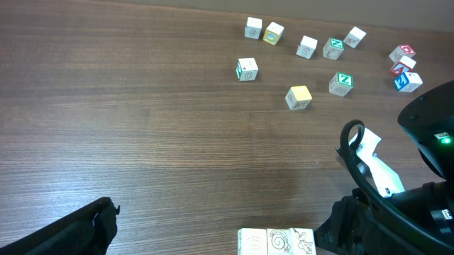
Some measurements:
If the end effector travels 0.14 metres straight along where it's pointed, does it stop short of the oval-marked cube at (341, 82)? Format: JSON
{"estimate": true}

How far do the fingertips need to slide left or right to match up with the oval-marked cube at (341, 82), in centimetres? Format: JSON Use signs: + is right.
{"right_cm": 21.0}

